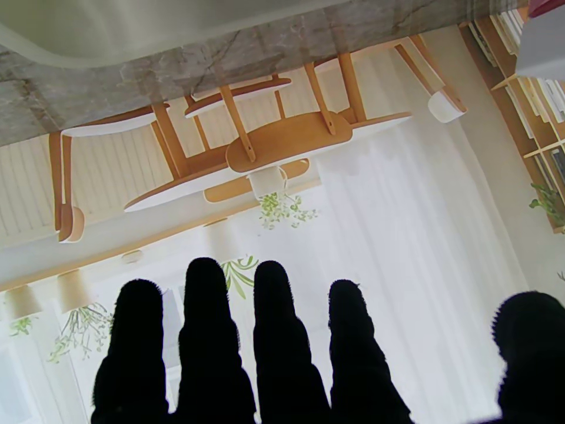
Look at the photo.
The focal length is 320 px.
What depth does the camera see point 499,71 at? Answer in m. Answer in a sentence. The depth is 0.469m.
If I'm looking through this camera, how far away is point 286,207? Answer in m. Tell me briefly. 0.428m, roughly.
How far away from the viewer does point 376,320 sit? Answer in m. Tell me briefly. Approximately 0.406m.
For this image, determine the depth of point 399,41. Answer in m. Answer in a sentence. It's 0.477m away.
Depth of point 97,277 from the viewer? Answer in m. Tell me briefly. Estimated at 0.431m.
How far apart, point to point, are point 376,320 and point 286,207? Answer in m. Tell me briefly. Just about 0.187m.
